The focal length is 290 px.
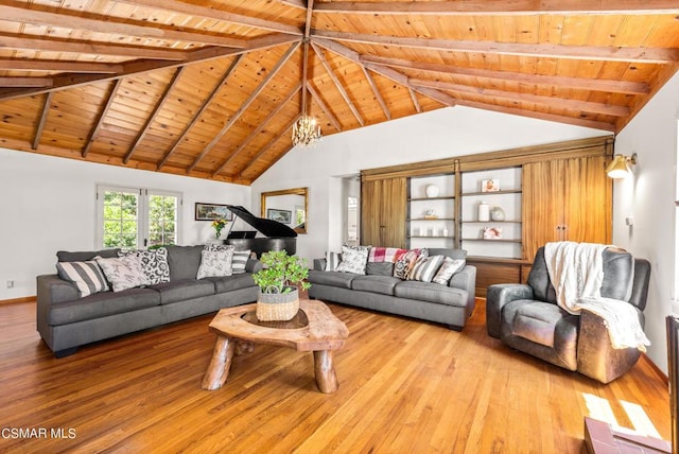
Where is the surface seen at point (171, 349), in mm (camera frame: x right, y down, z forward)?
(-1627, 1185, 2838)

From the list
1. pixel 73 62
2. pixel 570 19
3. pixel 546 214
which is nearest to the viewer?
pixel 570 19

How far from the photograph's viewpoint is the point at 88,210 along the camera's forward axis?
5.43 meters

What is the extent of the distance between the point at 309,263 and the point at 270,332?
5.01 m

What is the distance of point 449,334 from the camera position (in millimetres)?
3312

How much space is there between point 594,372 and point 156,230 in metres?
7.27

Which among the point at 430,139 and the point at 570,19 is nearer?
the point at 570,19

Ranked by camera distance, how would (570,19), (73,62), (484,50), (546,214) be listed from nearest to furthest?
(570,19) → (484,50) → (73,62) → (546,214)

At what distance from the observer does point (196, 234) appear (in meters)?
7.08

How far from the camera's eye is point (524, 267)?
4359 millimetres

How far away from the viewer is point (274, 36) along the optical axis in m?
3.67

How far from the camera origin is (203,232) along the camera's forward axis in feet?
23.6

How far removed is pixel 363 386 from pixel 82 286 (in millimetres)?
2926

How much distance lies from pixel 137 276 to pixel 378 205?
13.4 feet

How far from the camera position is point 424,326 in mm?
3592

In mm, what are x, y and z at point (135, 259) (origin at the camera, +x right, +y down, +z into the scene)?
(-2483, 393, 3566)

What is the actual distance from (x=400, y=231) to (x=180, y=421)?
14.7 ft

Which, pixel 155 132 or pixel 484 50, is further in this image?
pixel 155 132

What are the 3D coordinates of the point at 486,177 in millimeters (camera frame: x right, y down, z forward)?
(2463, -827, 4918)

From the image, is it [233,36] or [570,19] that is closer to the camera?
[570,19]

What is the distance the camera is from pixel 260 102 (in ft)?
17.8

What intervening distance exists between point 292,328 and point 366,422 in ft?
2.56

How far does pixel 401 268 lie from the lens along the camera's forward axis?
168 inches
